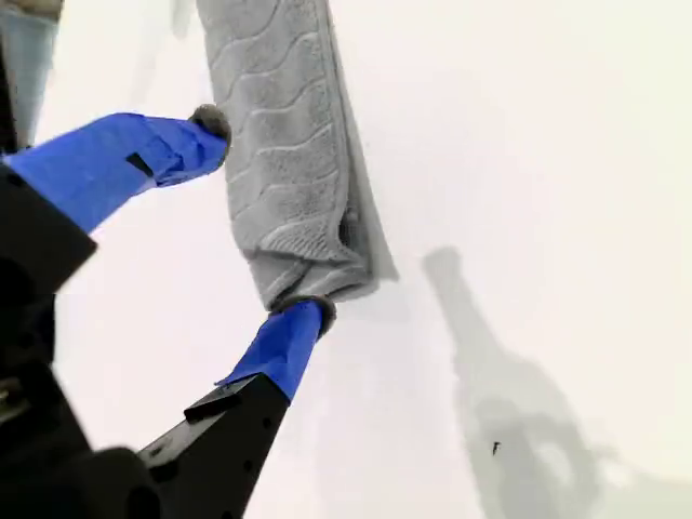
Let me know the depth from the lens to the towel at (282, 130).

24.8 centimeters

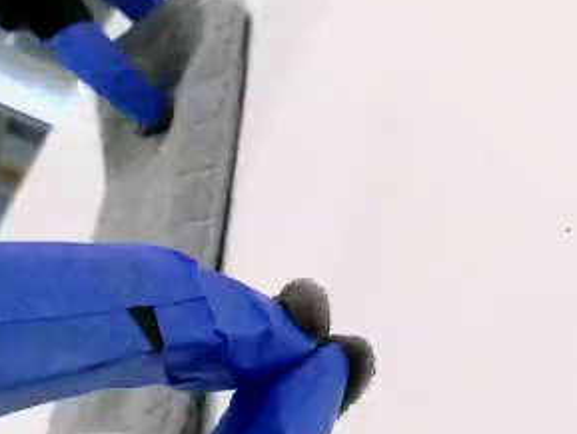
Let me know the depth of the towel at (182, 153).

36.2 centimeters

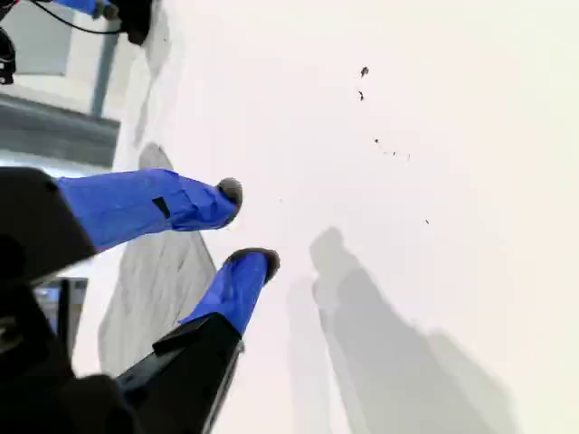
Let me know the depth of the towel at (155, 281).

32.8 centimeters

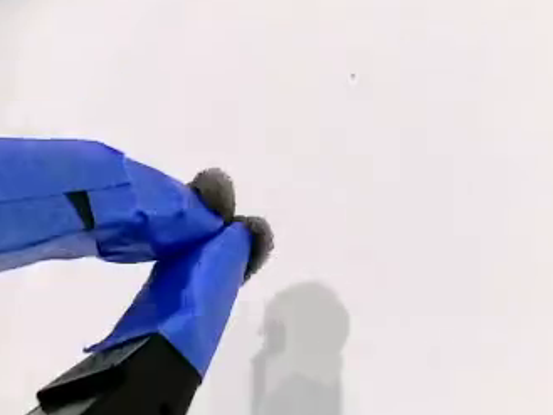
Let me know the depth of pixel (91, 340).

19.0 centimeters

